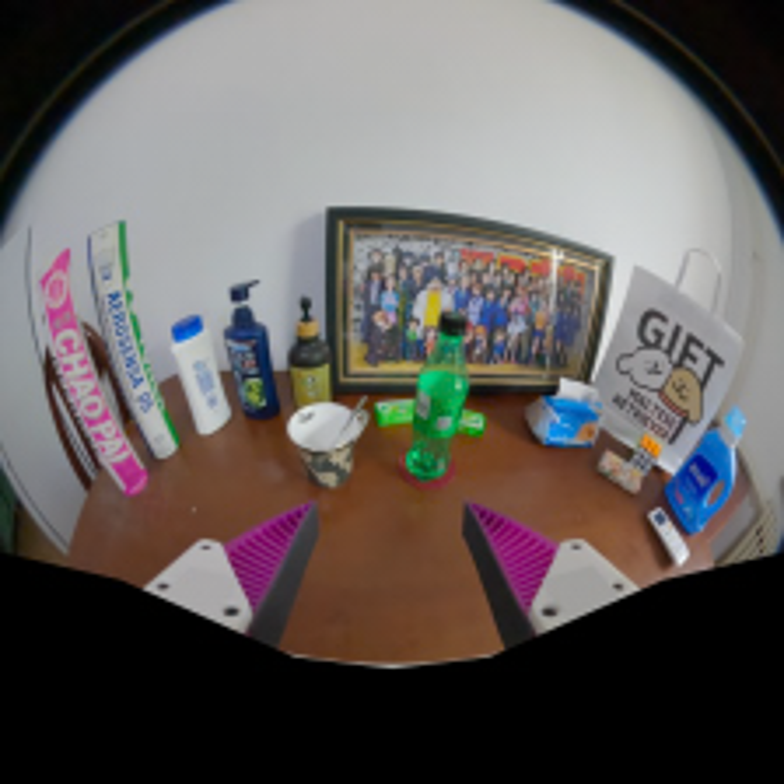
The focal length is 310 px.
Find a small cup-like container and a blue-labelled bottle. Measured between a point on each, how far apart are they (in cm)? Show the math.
Small cup-like container: pixel (313, 428), depth ≈ 42.7 cm
Blue-labelled bottle: pixel (246, 337), depth ≈ 43.3 cm
Difference in the image plane ≈ 17.7 cm
Depth difference = 43.3 − 42.7 = 0.6 cm
Total distance = √(difference in the image plane² + depth difference²) = √(17.7² + 0.6²) = 17.7 cm
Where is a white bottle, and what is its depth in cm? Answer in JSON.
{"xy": [190, 348], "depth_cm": 39.4}
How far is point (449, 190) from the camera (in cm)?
49.1
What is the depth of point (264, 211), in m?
0.475
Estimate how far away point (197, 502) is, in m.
0.365
